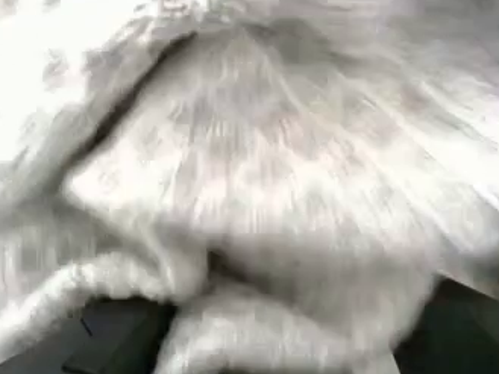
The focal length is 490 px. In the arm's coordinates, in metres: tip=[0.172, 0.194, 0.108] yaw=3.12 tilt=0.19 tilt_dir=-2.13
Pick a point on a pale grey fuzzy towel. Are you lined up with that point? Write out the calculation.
Pale grey fuzzy towel: pixel (261, 191)
Where the gripper would land: (280, 280)
Gap right in the image ~ -0.009 m
Gap up in the image ~ 0.025 m
Image right, in the arm's axes = (cos(yaw), sin(yaw)) = (cos(3.12), sin(3.12)) = (-1.000, 0.022)
Image up, in the arm's axes = (-sin(yaw), cos(yaw)) = (-0.022, -1.000)
Move = gap right * image right + gap up * image up = -0.009 * (-1.000, 0.022) + 0.025 * (-0.022, -1.000) = (0.008, -0.025) m
Target = tip + move = (0.172, 0.194) + (0.008, -0.025) = (0.180, 0.169) m
Length of the move = sqrt(0.008**2 + (-0.025)**2) = 0.026 m
Lined up (within 0.02 m)? 0.026 >= 0.02, so no
